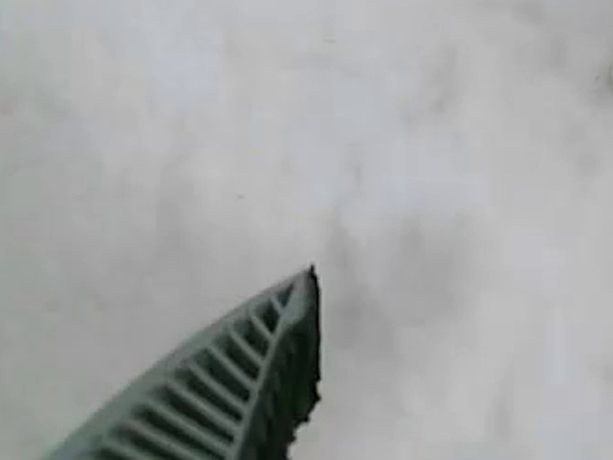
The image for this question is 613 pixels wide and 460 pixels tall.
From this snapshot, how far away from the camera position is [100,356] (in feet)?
0.556

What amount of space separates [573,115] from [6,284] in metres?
0.117

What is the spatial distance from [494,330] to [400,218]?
1.05 inches

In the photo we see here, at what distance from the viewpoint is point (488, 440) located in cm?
15.4

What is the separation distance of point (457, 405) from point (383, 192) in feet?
0.135

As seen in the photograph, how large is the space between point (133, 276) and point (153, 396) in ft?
0.240

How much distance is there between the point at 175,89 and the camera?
0.169 m

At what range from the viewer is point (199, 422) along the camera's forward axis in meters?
0.097

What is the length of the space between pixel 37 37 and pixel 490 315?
10.9cm

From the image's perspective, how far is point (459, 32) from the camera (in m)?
0.158

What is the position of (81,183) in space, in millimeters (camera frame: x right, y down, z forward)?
(-46, -10, 173)

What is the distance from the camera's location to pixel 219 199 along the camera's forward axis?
0.166 m

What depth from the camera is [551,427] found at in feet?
0.498

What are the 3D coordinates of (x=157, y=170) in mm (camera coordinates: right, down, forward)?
(-30, -12, 169)

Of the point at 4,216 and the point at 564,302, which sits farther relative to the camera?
the point at 4,216

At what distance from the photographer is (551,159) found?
154mm

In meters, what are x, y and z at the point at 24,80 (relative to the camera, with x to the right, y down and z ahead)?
(-0.059, -0.032, 0.177)

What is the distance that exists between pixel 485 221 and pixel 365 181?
0.94 inches

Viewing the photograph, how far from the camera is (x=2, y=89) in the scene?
17.7cm
